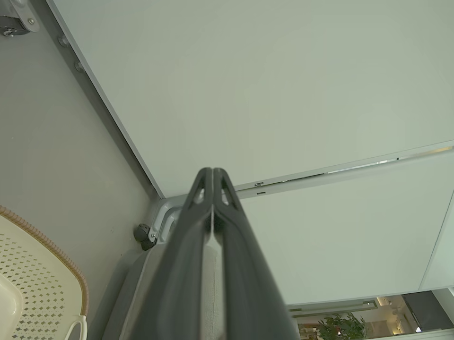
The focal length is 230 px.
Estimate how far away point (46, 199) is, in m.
0.569
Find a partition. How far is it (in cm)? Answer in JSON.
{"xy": [281, 94], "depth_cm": 71.3}
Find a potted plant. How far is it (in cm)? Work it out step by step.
Position in the image: (340, 326)
Edges: (318, 326), (364, 326)
Size in the image = 364 − 318 = 46 px
Real size ≈ 78.3 cm
Distance from the camera = focal length × real size ÷ size in the image = 230 × 78.3 ÷ 46 = 391.5 cm
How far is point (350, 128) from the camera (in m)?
0.759
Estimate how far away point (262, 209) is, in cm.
100.2
